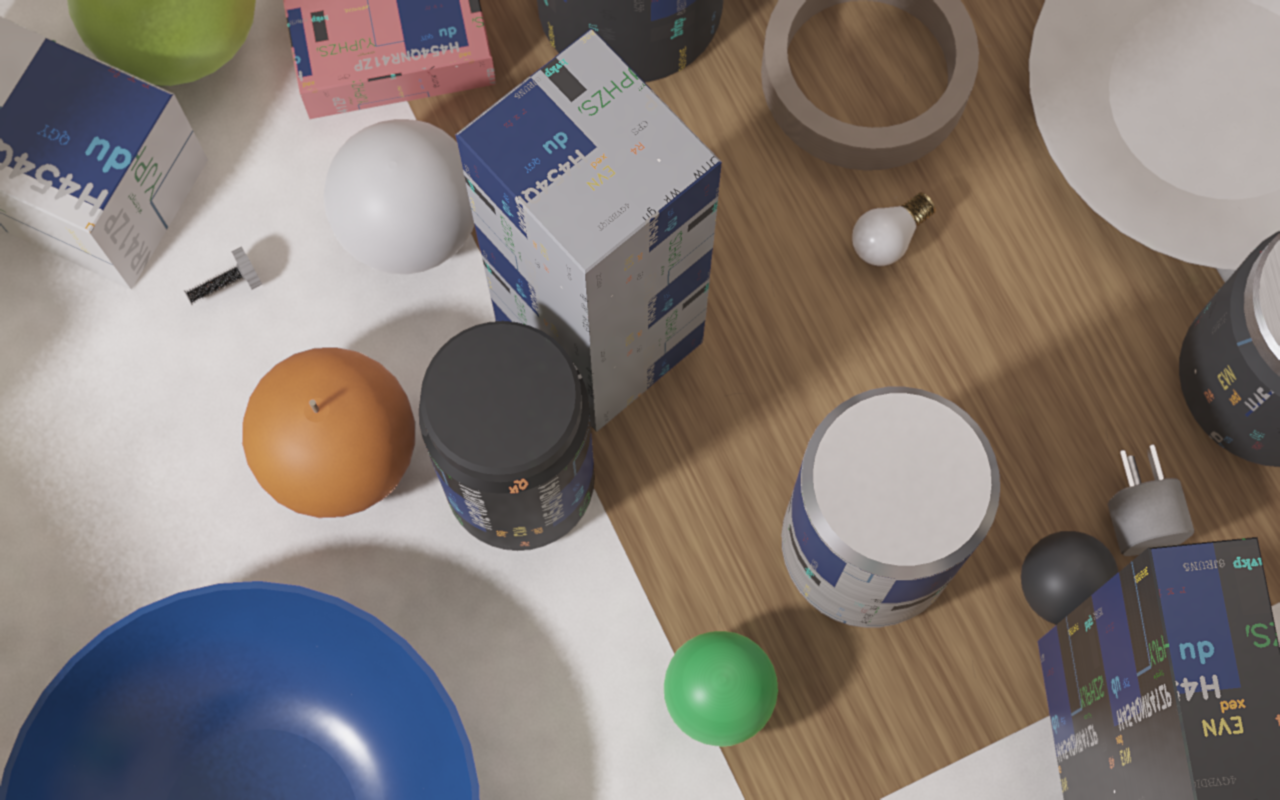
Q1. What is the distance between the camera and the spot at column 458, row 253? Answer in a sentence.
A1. The spot at column 458, row 253 is at a depth of 85.0 cm.

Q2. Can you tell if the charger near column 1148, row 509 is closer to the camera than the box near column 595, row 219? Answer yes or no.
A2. no

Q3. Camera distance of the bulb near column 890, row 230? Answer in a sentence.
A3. The photo places the bulb near column 890, row 230 at a depth of 82.7 cm.

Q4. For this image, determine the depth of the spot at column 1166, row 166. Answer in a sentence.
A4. Judging by eye, the spot at column 1166, row 166 is 85.8 cm from the camera.

